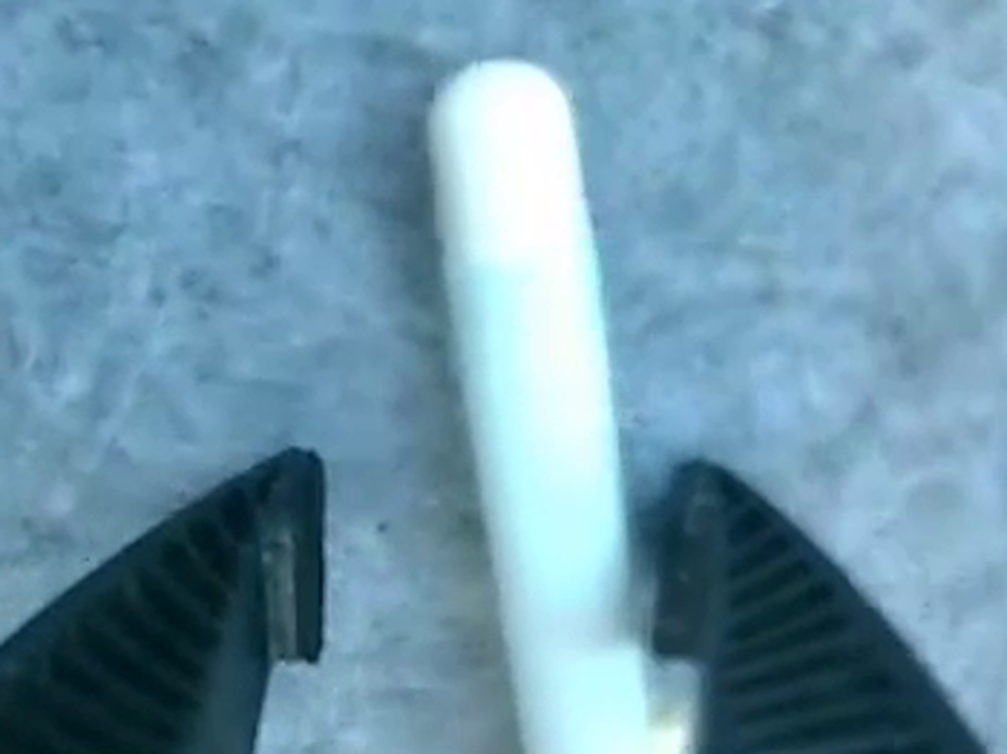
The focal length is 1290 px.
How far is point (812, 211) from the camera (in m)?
0.108
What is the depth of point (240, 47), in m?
0.103
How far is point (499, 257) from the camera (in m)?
0.100
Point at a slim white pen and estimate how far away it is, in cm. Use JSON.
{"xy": [507, 153], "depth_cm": 9.8}
